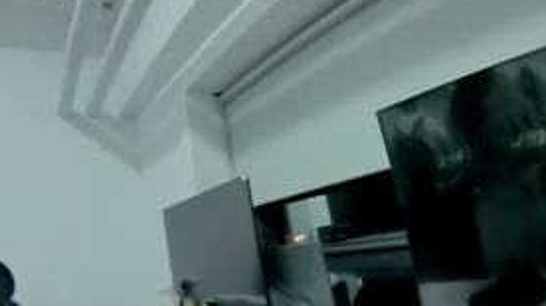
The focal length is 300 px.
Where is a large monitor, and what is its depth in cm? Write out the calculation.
Location: (214, 253)
Edge pixels: (204, 194), (224, 305)
Size in the image = sqrt((224 - 204)^2 + (305 - 194)^2) = 113 px
Physical size ≈ 35.5 cm
Distance = focal length * physical size / size in the image = 300 * 35.5 / 113 = 94.2 cm
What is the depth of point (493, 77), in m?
0.329
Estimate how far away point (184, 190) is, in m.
1.407
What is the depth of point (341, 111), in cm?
100.1
